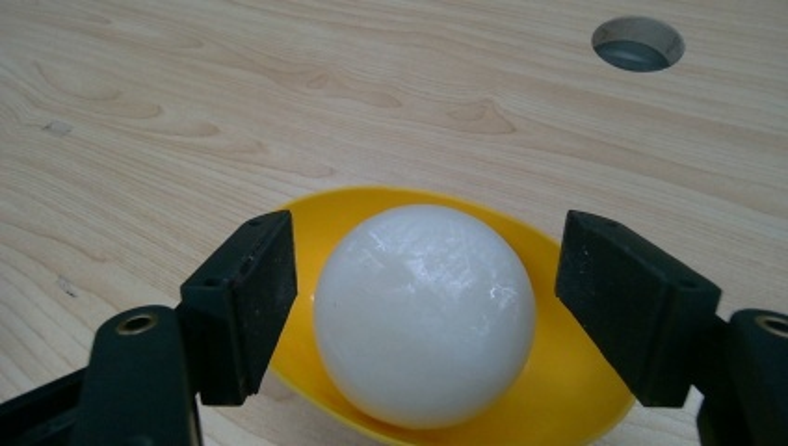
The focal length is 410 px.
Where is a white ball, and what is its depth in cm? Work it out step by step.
Position in the image: (424, 292)
Endpoints: (344, 394), (500, 238)
Size in the image = √((500 - 344)² + (394 - 238)²) = 221 px
True size ≈ 6.4 cm
Distance from the camera = focal length · true size / size in the image = 410 · 6.4 / 221 = 11.9 cm
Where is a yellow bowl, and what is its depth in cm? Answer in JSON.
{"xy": [567, 400], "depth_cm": 11.5}
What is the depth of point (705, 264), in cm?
17.2
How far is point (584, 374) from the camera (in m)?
0.118
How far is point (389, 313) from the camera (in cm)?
11.1
